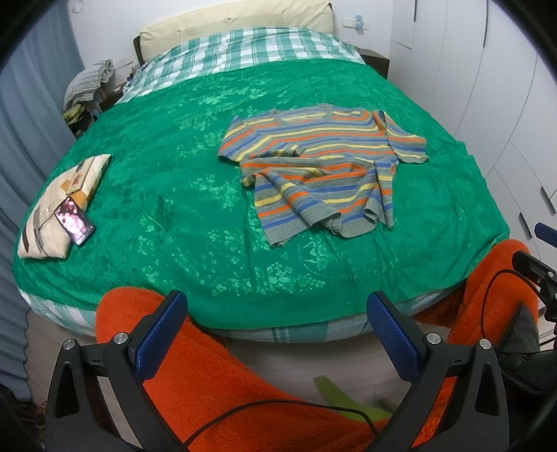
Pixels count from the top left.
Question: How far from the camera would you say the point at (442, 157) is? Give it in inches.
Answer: about 17 in

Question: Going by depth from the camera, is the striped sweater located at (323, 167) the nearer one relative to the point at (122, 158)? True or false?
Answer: true

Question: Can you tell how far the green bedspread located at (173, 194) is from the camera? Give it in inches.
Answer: about 17 in

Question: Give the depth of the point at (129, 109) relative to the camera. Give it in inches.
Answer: about 33 in

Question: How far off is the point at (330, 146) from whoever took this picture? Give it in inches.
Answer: about 18 in

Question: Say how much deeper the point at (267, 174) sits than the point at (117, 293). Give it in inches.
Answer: about 6 in

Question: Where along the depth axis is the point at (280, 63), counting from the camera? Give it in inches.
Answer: about 37 in

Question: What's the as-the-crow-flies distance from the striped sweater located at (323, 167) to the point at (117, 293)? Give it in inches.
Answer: about 18 in

